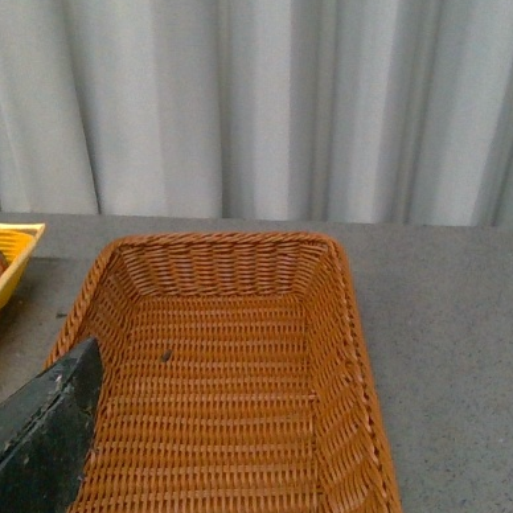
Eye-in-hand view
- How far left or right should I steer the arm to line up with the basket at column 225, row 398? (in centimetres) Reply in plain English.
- Measured sideways from the fingers, the position of the basket at column 225, row 398 is 4.1 centimetres to the left.
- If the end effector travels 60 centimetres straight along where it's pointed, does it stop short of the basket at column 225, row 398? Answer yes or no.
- no
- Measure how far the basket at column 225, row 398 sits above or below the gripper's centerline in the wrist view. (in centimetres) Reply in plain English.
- Relative to where the jaws point in the wrist view, the basket at column 225, row 398 is 26.2 centimetres down.
